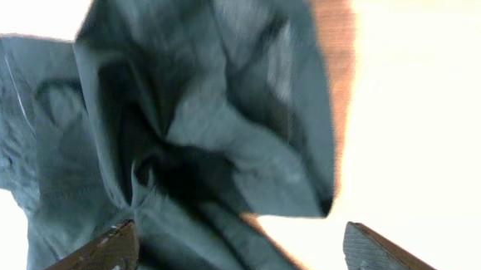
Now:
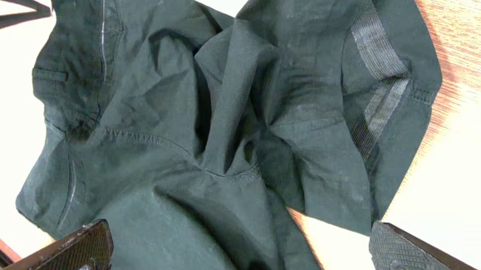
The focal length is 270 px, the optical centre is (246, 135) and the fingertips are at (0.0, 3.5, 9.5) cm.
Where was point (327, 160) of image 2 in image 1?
[247, 148]
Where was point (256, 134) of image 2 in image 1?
[153, 150]
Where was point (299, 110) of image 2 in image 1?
[186, 107]
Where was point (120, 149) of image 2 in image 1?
[71, 210]
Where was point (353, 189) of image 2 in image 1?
[286, 170]
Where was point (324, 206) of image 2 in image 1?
[264, 200]
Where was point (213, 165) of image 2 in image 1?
[119, 201]
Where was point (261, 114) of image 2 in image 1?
[153, 127]
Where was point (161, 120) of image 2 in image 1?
[87, 168]
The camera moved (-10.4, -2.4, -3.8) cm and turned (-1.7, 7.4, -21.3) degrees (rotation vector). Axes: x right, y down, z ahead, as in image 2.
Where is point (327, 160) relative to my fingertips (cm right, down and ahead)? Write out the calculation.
Same point in image 1: (247, 148)
Lens distortion: small
Corrected for the turn = (247, 148) rotated by (1.7, -7.4, 21.3) degrees = (209, 133)
Parallax in x = 209 − 327 = -118 px
Pixels from centre = 209 − 246 = -37 px
Depth = (focal length × move right − pixels from centre × move ahead) ÷ parallax = (270 × (-10.4) − (-37) × (-3.8)) ÷ (-118) = (-2808 − 140.6) ÷ (-118) = -2948.6 ÷ (-118) = 25.0 cm
Right of the camera = (x − centre x) × depth ÷ focal length = (327 − 246) × 25.0 ÷ 270 = 7.5 cm
Down from the camera = (y − centre y) × depth ÷ focal length = (160 − 135) × 25.0 ÷ 270 = 2.3 cm
Offset = (right, down, depth) − fingertips = (7.5, 2.3, 25.0) − (0.0, 3.5, 9.5) = (7.5, -1.2, 15.5) cm
Between the fingers? no
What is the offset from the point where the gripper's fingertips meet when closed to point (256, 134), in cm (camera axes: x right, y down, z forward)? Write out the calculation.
Same point in image 1: (153, 150)
Lens distortion: small
Corrected for the turn = (153, 150) rotated by (1.7, -7.4, 21.3) degrees = (115, 99)
Parallax in x = 115 − 256 = -141 px
Pixels from centre = 115 − 246 = -131 px
Depth = (focal length × move right − pixels from centre × move ahead) ÷ parallax = (270 × (-10.4) − (-131) × (-3.8)) ÷ (-141) = (-2808 − 497.8) ÷ (-141) = -3305.8 ÷ (-141) = 23.4 cm
Right of the camera = (x − centre x) × depth ÷ focal length = (256 − 246) × 23.4 ÷ 270 = 0.9 cm
Down from the camera = (y − centre y) × depth ÷ focal length = (134 − 135) × 23.4 ÷ 270 = -0.1 cm
Offset = (right, down, depth) − fingertips = (0.9, -0.1, 23.4) − (0.0, 3.5, 9.5) = (0.9, -3.6, 13.9) cm
Between the fingers? no
